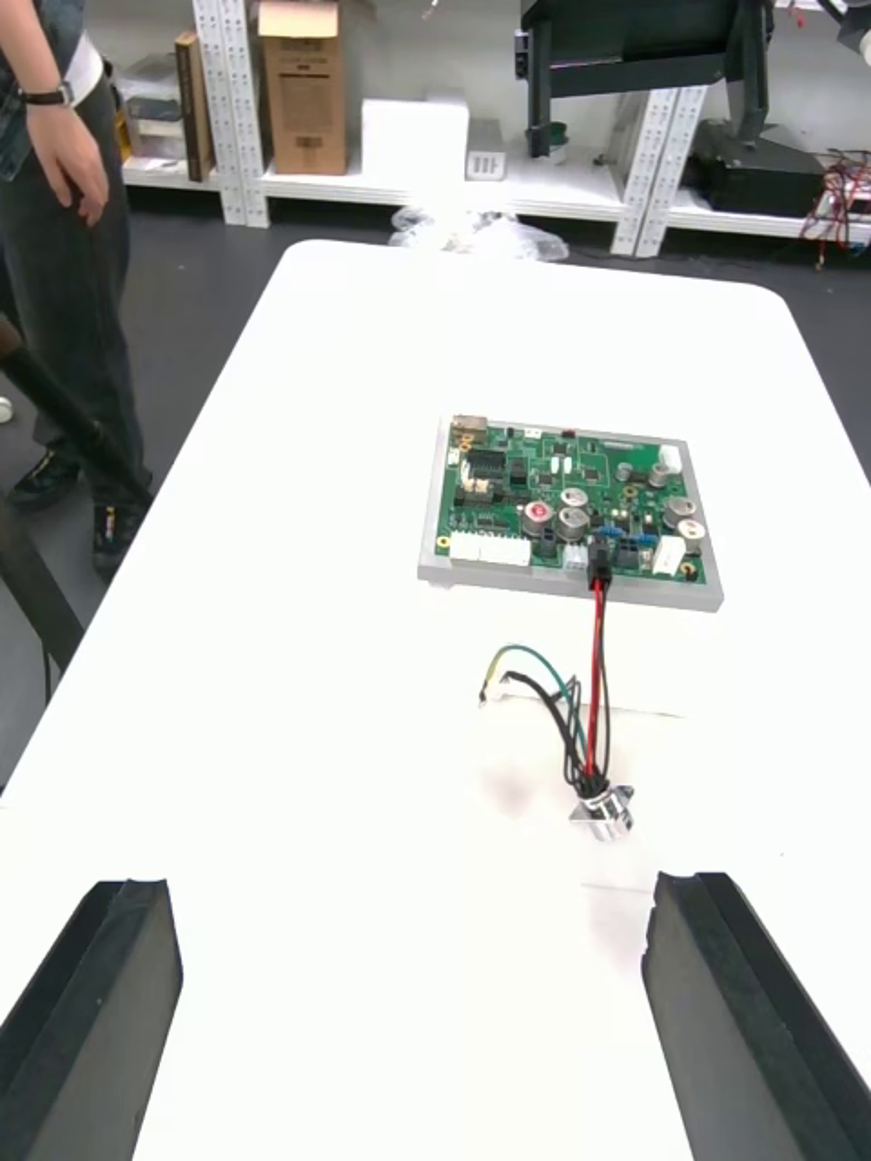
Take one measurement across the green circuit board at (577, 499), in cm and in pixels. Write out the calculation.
Physical size ≈ 17.6 cm
Endpoints: (443, 484), (697, 514)
Size in the image = √((697 - 443)² + (514 - 484)²) = 256 px
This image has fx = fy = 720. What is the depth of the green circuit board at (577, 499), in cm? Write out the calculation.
Distance = focal length × physical size / size in the image = 720 × 17.6 / 256 = 49.5 cm
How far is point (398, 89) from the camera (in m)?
2.58
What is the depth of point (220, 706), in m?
0.55
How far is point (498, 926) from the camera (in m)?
0.45
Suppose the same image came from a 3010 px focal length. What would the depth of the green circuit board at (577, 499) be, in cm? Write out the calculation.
Distance = focal length × physical size / size in the image = 3010 × 17.6 / 256 = 206.9 cm
